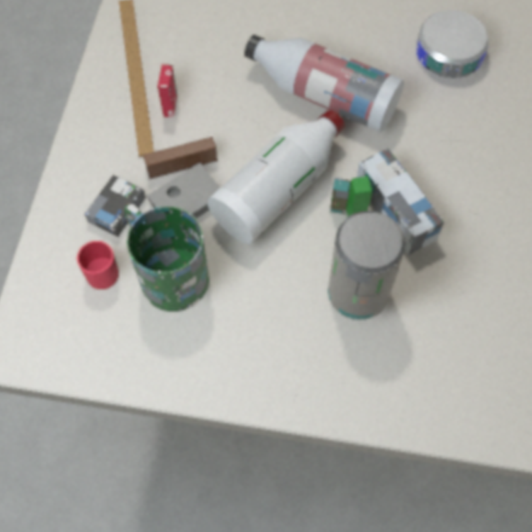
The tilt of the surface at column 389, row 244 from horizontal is 0°.
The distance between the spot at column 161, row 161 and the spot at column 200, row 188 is 5.4 cm.
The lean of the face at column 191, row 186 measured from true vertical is 90°.
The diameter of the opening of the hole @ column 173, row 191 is 1.6 cm.
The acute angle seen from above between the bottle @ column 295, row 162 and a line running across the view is 48°.
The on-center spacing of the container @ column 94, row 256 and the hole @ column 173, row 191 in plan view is 12.0 cm.
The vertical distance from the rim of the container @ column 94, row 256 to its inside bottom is 3.6 cm.
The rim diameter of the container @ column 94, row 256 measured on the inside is 3.5 cm.
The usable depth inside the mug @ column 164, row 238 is 9.2 cm.
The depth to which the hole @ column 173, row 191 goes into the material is 1.2 cm.
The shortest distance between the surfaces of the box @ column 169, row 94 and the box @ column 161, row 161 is 5.9 cm.
